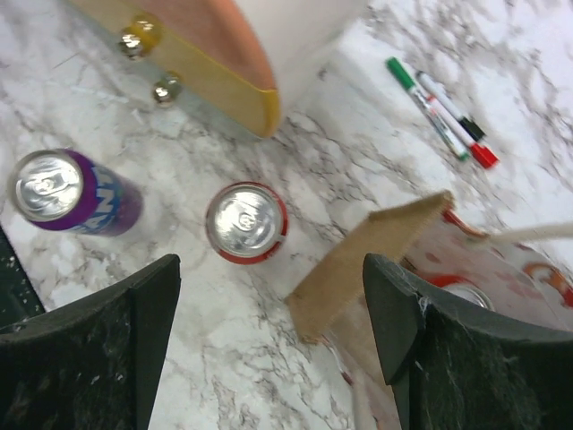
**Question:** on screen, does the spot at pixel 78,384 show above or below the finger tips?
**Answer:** below

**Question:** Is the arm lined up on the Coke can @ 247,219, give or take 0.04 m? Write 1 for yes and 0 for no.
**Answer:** 0

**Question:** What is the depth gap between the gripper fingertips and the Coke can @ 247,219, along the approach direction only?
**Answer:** 0.084 m

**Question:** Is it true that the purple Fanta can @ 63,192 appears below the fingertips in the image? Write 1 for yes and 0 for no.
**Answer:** 0

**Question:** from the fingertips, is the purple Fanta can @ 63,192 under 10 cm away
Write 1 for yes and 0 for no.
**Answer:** 0

